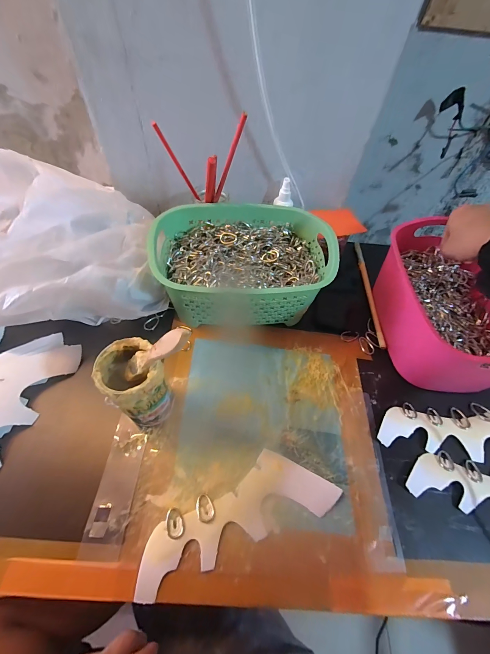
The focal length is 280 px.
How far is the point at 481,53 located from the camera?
0.471 m

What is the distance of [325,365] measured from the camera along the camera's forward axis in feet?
1.457

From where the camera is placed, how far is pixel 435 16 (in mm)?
432

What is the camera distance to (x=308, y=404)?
1.338ft

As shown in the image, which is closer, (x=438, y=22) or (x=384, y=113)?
(x=438, y=22)

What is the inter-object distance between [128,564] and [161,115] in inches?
24.35

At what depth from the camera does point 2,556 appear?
297 mm

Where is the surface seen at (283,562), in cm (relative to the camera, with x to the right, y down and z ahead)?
(4.3, 25.9, 30.9)

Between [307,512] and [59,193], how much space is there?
0.519 metres

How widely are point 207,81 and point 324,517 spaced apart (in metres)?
0.622

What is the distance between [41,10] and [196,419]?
0.674 m

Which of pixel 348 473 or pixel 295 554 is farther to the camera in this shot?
pixel 348 473

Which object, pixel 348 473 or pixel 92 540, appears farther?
pixel 348 473

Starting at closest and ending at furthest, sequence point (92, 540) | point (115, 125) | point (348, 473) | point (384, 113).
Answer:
point (92, 540) → point (348, 473) → point (115, 125) → point (384, 113)

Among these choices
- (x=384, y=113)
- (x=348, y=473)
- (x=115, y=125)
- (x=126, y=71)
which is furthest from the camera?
(x=384, y=113)

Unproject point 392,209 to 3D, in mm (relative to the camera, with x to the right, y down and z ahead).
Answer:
(382, -305, 729)

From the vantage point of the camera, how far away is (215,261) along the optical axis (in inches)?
17.57

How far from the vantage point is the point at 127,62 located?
16.02 inches

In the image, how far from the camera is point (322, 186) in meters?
0.542

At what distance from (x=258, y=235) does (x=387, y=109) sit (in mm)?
364

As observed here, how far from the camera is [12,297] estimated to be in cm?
34.6

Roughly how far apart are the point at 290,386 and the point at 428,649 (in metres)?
0.987

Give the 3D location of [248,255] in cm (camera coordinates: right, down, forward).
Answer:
(0.5, -12.1, 47.3)
